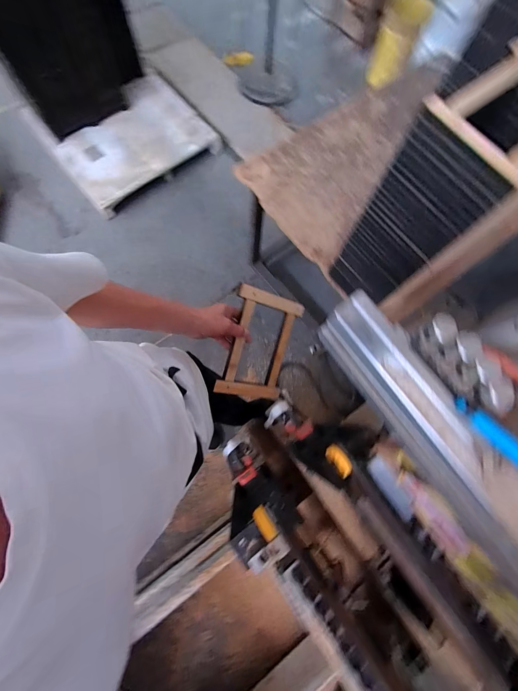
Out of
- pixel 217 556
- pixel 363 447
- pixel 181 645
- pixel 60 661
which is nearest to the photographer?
pixel 60 661

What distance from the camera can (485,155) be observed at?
0.399 m

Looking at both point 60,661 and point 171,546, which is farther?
point 171,546

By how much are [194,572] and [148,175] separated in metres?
2.117

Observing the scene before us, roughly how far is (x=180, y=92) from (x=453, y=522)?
9.078 ft

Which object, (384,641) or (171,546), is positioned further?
(171,546)

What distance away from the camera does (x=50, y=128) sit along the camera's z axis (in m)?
2.045

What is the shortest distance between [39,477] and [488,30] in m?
1.464

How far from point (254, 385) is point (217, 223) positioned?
4.650ft

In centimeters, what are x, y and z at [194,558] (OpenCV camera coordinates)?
(-23.9, 78.2, 103.6)

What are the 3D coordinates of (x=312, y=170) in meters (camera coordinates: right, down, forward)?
(0.194, -0.636, 1.028)

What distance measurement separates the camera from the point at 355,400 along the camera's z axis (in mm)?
1425

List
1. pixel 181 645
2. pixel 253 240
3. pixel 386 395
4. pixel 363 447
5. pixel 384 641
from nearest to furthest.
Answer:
pixel 386 395 < pixel 363 447 < pixel 384 641 < pixel 181 645 < pixel 253 240

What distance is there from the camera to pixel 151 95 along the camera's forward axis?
197.2 cm

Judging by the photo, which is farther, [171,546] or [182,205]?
[182,205]

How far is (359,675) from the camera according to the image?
493 millimetres

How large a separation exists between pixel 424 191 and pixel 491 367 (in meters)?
0.413

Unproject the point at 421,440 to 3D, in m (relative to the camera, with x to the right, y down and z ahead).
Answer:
(0.156, 0.092, 0.272)

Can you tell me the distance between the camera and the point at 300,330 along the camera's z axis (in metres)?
1.550

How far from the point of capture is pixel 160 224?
71.44 inches

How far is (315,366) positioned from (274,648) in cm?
122.9

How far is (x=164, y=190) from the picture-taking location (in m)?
1.826

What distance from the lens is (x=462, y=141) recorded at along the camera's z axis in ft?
1.337
